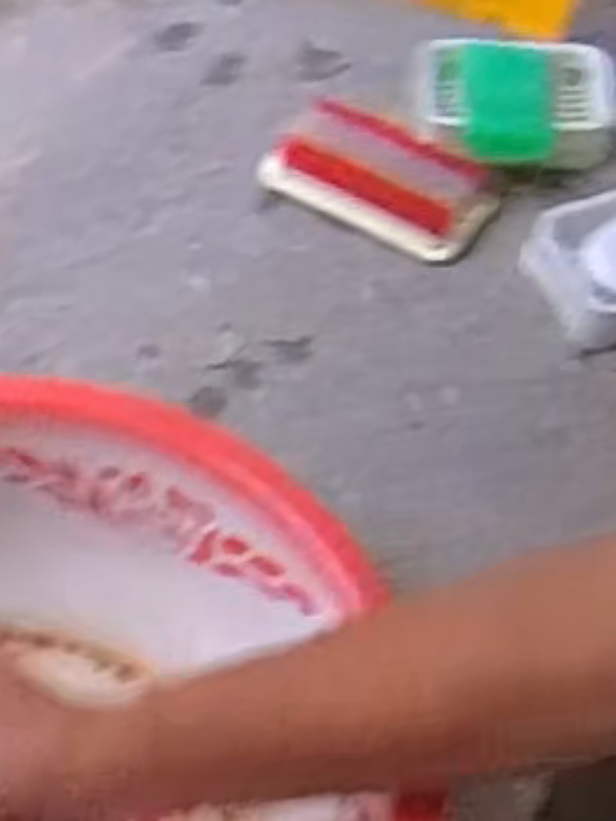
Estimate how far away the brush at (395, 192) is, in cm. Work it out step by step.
Opposite edges: (282, 132), (484, 229)
True size parallel to the image plane ≈ 13.5 cm
Apparent size = √((484 - 282)² + (229 - 132)²) = 224 px
Focal length ≈ 1340 px
Depth = focal length · true size / apparent size = 1340 · 13.5 / 224 = 80.8 cm
